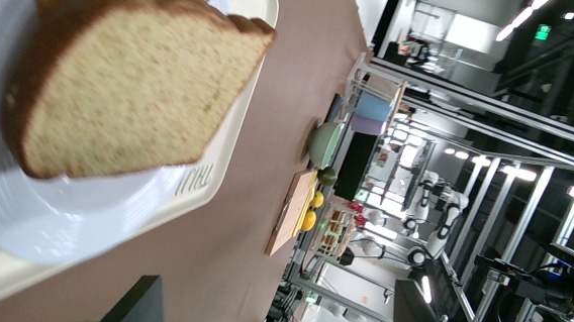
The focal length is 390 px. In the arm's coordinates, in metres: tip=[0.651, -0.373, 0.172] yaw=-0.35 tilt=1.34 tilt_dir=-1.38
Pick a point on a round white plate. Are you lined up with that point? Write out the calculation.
Round white plate: pixel (68, 216)
Going straight down, the gripper lands at: (3, 165)
Error right in the image: about -0.004 m
Error up in the image: about -0.076 m
Image right, in the arm's axes = (cos(yaw), sin(yaw)) = (cos(-0.35), sin(-0.35)) = (0.939, -0.343)
Image up, in the arm's axes = (-sin(yaw), cos(yaw)) = (0.343, 0.939)
Move = error right * image right + error up * image up = -0.004 * (0.939, -0.343) + (-0.076) * (0.343, 0.939) = (-0.030, -0.070) m
New position = tip + move = (0.651, -0.373) + (-0.030, -0.070) = (0.621, -0.443) m
Length of the move = sqrt((-0.030)^2 + (-0.070)^2) = 0.076 m
Lined up (within 0.02 m)? 0.076 >= 0.02, so no
